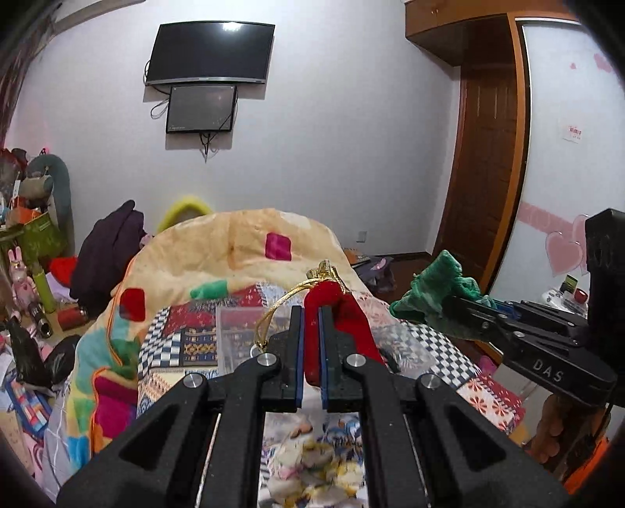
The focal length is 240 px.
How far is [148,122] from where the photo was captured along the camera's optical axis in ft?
3.33

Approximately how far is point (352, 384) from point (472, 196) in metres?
2.22

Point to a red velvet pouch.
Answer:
(344,312)

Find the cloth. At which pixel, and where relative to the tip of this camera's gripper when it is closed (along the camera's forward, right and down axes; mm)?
(438, 289), offset (27, 92, -8)

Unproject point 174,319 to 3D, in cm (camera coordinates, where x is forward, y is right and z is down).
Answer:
(39.7, -26.7, 13.0)

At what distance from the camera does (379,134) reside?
159.2 centimetres

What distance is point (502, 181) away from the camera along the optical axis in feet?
4.58

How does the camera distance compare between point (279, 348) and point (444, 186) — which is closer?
point (279, 348)

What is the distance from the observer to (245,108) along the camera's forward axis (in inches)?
47.71

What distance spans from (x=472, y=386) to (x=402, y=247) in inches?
77.94

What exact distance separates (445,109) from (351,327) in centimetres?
241.5

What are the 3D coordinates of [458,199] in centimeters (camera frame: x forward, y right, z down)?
(187.8, 133.5, -48.8)

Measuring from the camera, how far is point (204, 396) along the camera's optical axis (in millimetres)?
62

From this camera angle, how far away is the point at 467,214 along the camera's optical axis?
1788mm

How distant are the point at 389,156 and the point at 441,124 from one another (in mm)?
740

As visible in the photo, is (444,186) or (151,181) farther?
(444,186)

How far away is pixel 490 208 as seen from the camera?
60.82 inches

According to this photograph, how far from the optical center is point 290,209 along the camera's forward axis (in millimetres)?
1601

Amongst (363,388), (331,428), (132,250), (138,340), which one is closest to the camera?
(363,388)
